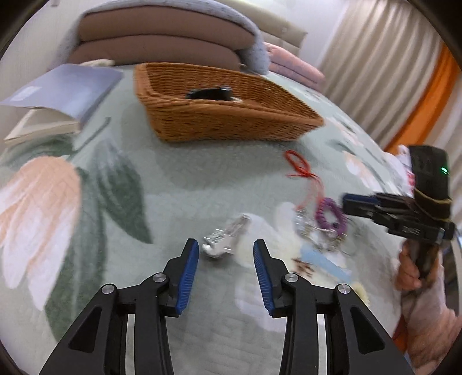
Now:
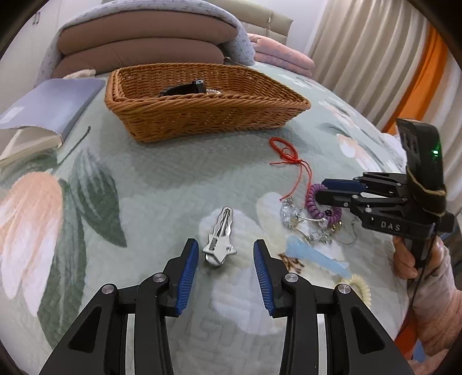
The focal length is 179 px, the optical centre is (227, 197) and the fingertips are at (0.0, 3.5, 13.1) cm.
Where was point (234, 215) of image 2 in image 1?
[256, 221]
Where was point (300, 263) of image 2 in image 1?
[311, 268]
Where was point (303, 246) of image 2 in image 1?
[313, 253]
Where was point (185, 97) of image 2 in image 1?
[218, 103]
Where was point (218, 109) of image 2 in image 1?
[244, 118]
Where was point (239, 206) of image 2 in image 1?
[260, 213]
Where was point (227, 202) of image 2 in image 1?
[250, 208]
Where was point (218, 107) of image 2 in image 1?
[246, 117]
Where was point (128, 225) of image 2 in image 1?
[155, 222]
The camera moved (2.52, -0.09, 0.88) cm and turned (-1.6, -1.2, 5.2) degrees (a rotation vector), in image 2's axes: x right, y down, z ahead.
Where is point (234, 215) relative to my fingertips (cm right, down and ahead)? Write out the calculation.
In image 1: (256, 221)
Lens distortion: small
Without the rotation = (256, 221) rotated by (1.6, 1.2, -5.2) degrees = (262, 213)
Parallax in x = 262 - 234 = 28 px
Pixels from centre = 262 - 227 = 35 px
Depth = (focal length * move right - pixels from centre * move ahead) / parallax = (179 * 2.52 - 35 * 0.88) / 28 = (451.08 - 30.8) / 28 = 420.28 / 28 = 15.0 cm
Right of the camera = (x - centre x) * depth / focal length = (234 - 227) * 15.0 / 179 = 0.6 cm
Down from the camera = (y - centre y) * depth / focal length = (215 - 197) * 15.0 / 179 = 1.5 cm
Offset = (right, down, depth) - fingertips = (0.6, 1.5, 15.0) - (0.0, 3.5, 13.1) = (0.6, -2.0, 1.9) cm
Between the fingers? no
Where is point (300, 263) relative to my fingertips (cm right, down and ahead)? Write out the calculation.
In image 1: (311, 268)
Lens distortion: too large to triangulate
Depth ~ 13.8 cm
Right of the camera ~ 6.4 cm
Down from the camera ~ 5.7 cm
Offset = (right, down, depth) - fingertips = (6.4, 5.7, 13.8) - (0.0, 3.5, 13.1) = (6.4, 2.2, 0.7) cm
Between the fingers? no
